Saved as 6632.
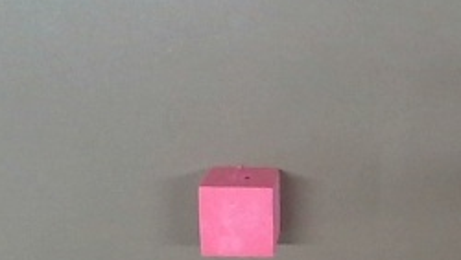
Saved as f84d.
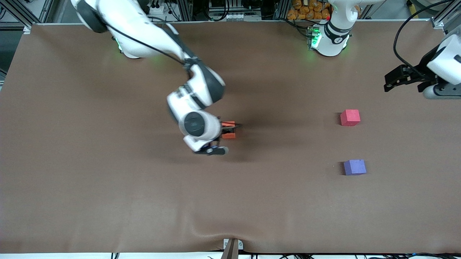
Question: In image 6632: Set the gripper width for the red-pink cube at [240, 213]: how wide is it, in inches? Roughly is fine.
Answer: 3

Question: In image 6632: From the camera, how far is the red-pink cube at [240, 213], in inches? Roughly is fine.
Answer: 23

